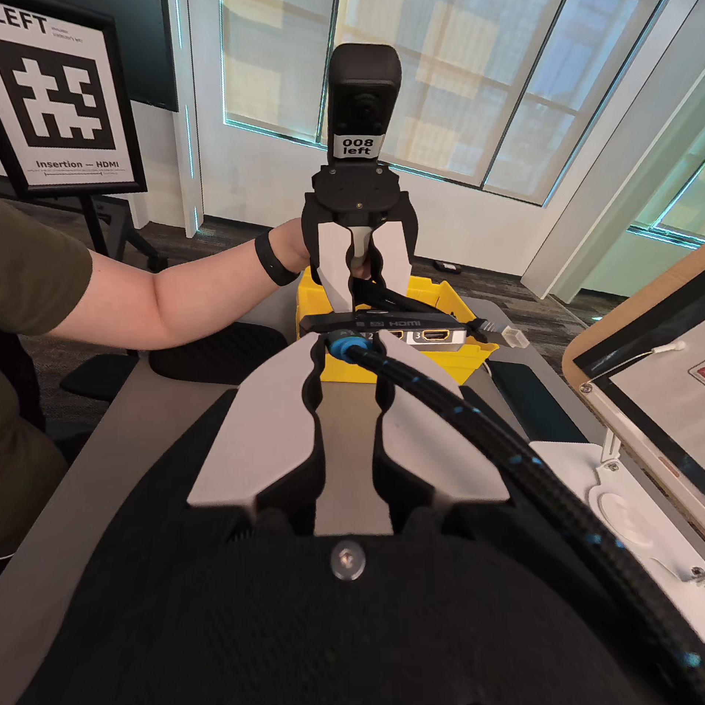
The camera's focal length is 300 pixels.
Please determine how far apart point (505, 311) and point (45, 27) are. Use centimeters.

About 289.3 cm, straight-line.

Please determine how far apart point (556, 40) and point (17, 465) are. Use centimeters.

About 359.6 cm, straight-line.

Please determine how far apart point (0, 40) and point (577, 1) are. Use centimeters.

About 332.5 cm, straight-line.

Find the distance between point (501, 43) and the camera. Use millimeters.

About 2179 mm.

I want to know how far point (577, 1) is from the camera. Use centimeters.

Point (577, 1) sits about 209.5 cm away.

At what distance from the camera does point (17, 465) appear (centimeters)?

Roughly 30.4 cm from the viewpoint.

